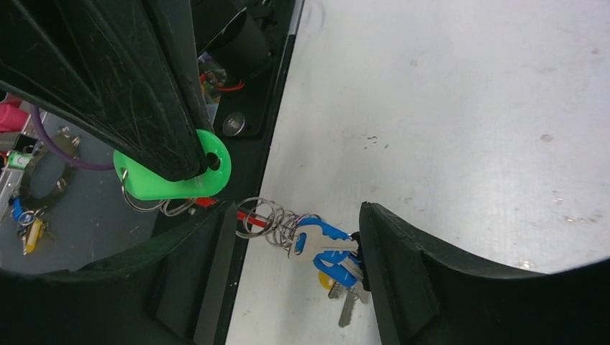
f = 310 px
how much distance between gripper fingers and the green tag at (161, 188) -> 0.064m
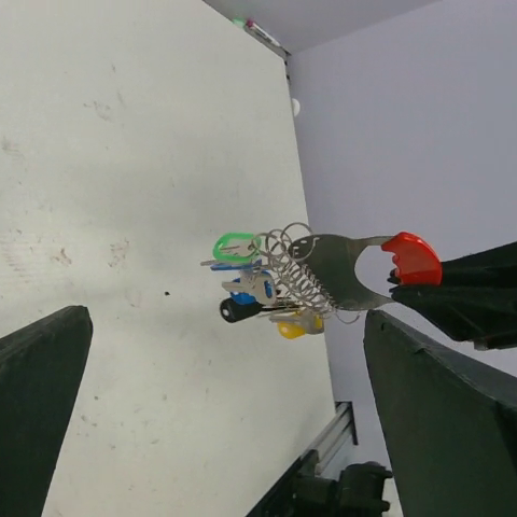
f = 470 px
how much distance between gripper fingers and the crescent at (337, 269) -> 0.166m
